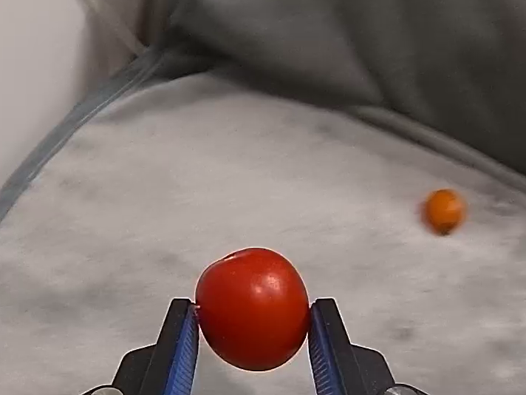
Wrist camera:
Suppose the small orange fruit at column 445, row 208 leans over sideways onto the red tomato at column 252, row 296. Which side of the small orange fruit at column 445, row 208 should be propped, right or left, camera's view? Format: JSON
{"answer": "left"}
If the photo were rotated 90 degrees clockwise, would the red tomato at column 252, row 296 appear below or above the small orange fruit at column 445, row 208? Format: JSON
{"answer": "above"}
Suppose the red tomato at column 252, row 296 and the small orange fruit at column 445, row 208 traded spots. Would the red tomato at column 252, row 296 then be farther from the camera than the small orange fruit at column 445, row 208? Format: JSON
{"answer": "yes"}
